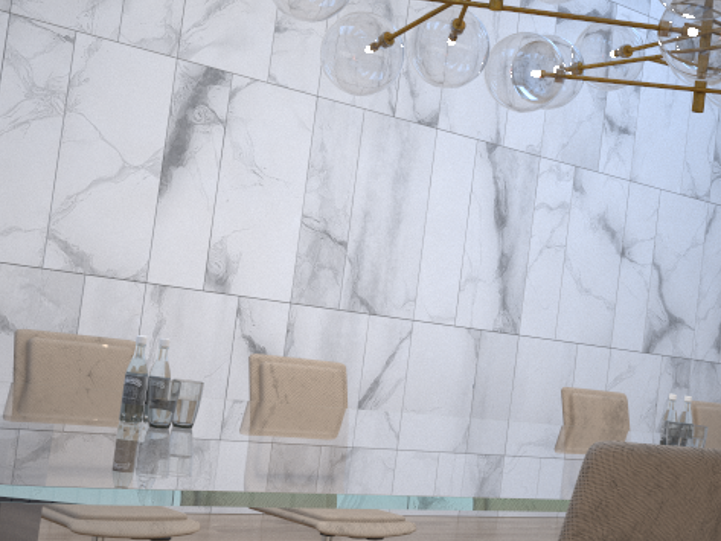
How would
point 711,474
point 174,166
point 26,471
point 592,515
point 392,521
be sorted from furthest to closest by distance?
point 174,166 > point 392,521 > point 711,474 > point 592,515 > point 26,471

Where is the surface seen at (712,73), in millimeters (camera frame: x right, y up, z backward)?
(1052, 587, -4018)

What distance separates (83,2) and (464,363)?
3.52m

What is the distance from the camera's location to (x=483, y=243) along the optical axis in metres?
9.06

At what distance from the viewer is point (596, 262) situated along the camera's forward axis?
982 cm

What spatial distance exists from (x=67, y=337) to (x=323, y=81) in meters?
3.72

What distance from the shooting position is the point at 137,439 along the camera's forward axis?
293 cm

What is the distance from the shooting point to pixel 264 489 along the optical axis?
2335mm

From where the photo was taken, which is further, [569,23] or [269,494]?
[569,23]

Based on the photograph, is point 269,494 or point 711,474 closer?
point 269,494

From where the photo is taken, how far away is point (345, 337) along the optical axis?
327 inches

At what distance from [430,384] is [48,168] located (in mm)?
3037

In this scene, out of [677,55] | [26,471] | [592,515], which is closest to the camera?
[26,471]

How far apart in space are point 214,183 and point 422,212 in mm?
1619

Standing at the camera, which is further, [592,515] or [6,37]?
[6,37]

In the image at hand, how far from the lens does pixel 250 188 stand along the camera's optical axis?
780 cm

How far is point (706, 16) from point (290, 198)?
453 centimetres

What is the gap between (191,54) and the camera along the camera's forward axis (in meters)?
7.50

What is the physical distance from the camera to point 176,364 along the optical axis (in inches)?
297

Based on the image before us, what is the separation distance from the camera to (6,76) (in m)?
6.81

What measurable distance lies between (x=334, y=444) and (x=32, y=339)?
1587mm

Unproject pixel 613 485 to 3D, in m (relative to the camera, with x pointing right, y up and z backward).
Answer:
(0.44, -0.37, -2.33)

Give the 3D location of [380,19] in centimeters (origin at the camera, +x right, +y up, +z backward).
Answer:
(7, 83, -447)
